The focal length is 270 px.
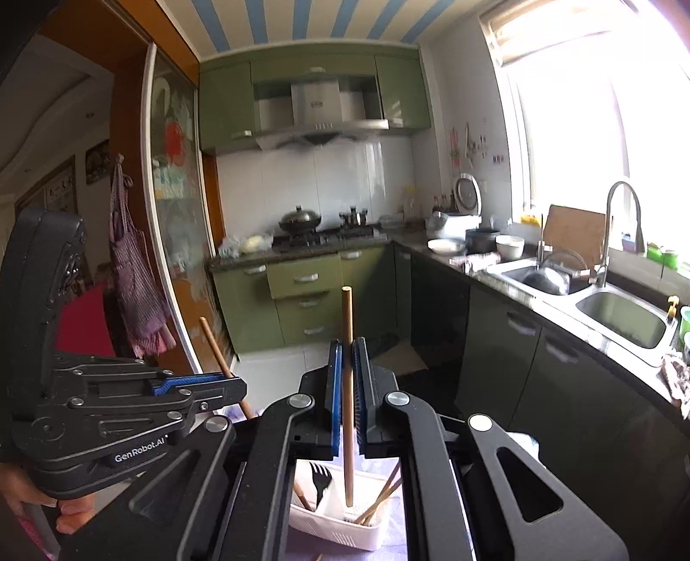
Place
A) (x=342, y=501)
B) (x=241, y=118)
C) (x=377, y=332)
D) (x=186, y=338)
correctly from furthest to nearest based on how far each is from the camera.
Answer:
(x=377, y=332)
(x=241, y=118)
(x=186, y=338)
(x=342, y=501)

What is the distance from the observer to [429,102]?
165.6 centimetres

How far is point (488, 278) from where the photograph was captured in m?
0.907

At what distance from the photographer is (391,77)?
5.139 ft

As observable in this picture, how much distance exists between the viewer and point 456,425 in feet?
0.237

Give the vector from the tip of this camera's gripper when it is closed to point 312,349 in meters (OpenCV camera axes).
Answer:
(-0.240, 0.469, 1.900)

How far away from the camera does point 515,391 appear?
29.29 inches

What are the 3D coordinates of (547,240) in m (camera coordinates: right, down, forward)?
(0.989, -0.215, 0.994)

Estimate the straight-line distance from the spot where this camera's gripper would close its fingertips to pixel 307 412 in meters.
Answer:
0.052

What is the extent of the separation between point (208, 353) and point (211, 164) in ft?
4.765

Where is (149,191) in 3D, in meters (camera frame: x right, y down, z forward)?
(-0.865, -0.418, 0.902)

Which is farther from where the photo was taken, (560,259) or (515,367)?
(560,259)

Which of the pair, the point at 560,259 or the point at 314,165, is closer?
the point at 560,259

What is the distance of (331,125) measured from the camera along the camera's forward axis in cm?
157.6

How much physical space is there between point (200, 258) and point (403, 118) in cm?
177.8

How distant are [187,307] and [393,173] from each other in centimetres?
196.3

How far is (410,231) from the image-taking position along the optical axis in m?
1.955

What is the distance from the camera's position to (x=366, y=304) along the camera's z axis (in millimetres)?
1932

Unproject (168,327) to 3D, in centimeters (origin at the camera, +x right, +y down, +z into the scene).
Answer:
(-91.0, 22.1, 116.3)

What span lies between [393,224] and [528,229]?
4.053ft

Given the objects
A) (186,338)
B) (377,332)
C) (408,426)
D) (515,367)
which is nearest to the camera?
(408,426)

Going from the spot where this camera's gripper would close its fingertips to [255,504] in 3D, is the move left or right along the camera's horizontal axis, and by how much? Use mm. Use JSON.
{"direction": "left", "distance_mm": 20}

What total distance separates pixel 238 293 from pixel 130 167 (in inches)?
43.46

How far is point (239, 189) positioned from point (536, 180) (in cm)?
218.6

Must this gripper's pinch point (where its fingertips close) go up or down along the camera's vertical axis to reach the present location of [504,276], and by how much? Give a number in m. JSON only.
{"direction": "up", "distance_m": 0.068}

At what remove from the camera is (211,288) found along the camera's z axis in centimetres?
170.8

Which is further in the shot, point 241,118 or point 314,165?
point 314,165
